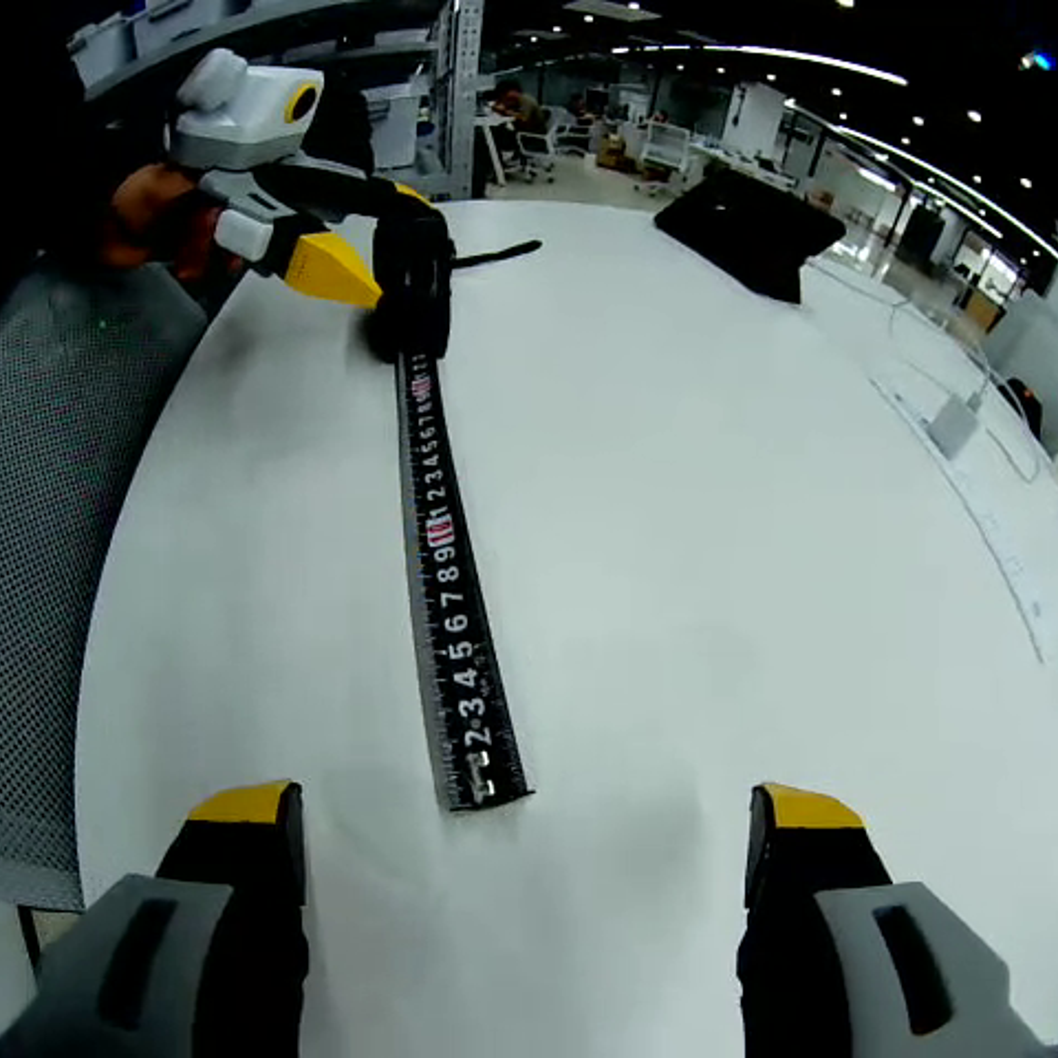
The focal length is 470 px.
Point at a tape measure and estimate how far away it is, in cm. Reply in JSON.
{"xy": [461, 682], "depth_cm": 14.5}
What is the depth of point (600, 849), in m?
0.127
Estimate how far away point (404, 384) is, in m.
0.228
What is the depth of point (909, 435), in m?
0.270
